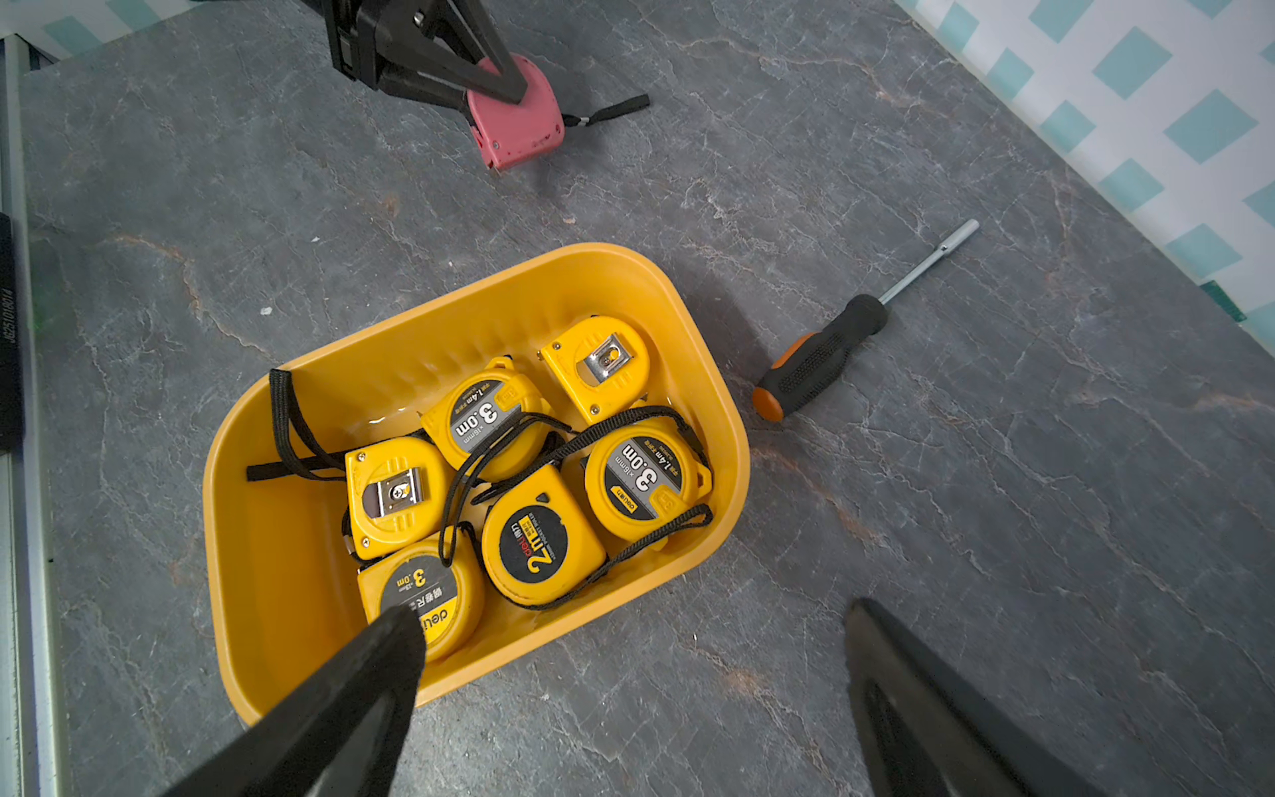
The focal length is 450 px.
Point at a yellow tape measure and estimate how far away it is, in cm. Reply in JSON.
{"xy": [400, 474], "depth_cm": 24.3}
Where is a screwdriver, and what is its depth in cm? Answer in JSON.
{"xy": [807, 369], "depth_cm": 25.2}
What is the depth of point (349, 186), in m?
0.343
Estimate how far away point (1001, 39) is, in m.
0.359
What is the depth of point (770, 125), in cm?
34.6
